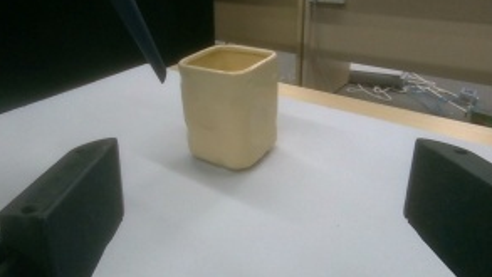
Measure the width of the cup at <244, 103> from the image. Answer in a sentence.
It's about 9.4 cm across.
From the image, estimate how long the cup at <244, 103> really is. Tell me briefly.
Looks like 13.3 cm.
